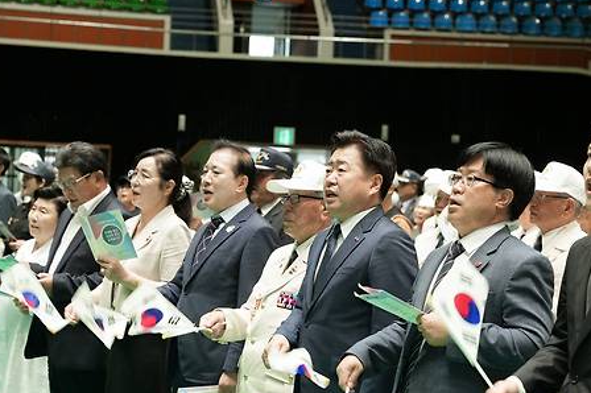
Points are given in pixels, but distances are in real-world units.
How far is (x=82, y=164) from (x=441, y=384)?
248 centimetres

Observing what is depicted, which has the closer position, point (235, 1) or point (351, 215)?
point (351, 215)

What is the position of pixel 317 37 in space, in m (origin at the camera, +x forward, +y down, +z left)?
(15.21, -2.13, -0.29)

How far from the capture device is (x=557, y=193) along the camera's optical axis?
4776 mm

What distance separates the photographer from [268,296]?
4290 mm

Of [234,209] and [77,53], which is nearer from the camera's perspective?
[234,209]

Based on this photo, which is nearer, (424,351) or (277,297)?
(424,351)

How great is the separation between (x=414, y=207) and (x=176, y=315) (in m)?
5.40

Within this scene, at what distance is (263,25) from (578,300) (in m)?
16.2

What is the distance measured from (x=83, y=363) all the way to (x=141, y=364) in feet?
1.55

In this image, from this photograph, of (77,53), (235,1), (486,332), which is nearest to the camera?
(486,332)

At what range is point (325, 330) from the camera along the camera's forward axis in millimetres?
3793

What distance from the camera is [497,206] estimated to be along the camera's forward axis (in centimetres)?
328

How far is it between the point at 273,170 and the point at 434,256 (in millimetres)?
2390

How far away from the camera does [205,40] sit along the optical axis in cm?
1523

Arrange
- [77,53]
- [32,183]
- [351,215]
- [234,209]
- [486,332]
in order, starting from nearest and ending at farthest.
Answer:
[486,332] < [351,215] < [234,209] < [32,183] < [77,53]

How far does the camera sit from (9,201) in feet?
29.0

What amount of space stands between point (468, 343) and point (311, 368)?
0.93 meters

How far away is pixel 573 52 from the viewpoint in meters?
15.2

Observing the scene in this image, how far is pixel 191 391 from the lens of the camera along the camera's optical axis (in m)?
4.24

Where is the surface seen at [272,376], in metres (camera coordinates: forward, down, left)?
(3.98, 0.63, 0.08)

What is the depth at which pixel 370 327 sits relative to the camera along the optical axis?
3811mm

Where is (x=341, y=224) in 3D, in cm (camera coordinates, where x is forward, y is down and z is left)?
(392, 10, -16)
